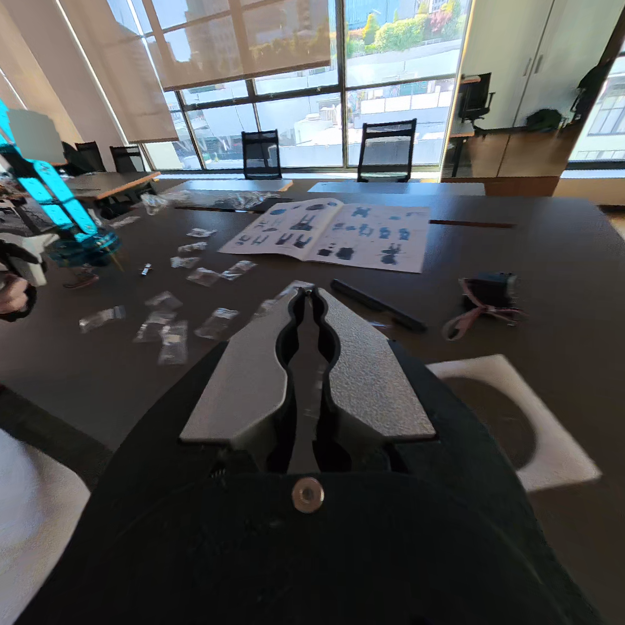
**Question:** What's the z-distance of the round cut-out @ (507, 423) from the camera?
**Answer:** 240 mm, roughly.

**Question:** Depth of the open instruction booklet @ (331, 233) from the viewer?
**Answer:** Close to 565 mm.

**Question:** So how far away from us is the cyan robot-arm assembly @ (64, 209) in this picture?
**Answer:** It's roughly 491 mm from the lens.

